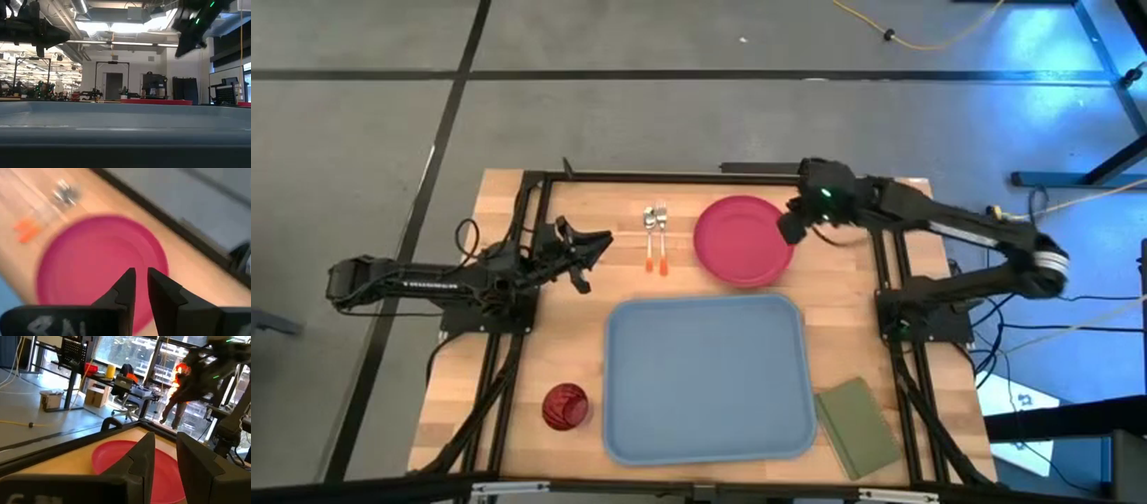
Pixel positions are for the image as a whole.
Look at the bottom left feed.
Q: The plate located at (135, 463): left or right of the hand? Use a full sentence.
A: From the hand's current position, the plate located at (135, 463) is to the left.
